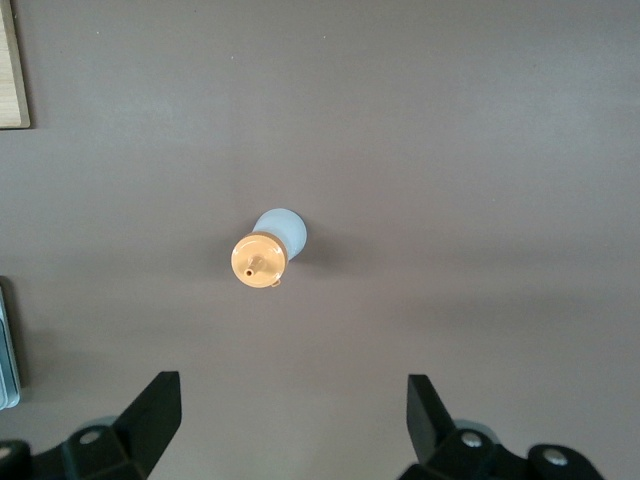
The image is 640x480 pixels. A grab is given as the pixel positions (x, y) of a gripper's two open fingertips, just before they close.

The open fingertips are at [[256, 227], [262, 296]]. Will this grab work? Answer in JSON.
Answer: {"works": true}

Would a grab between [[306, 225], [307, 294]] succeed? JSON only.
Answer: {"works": false, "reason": "misses"}

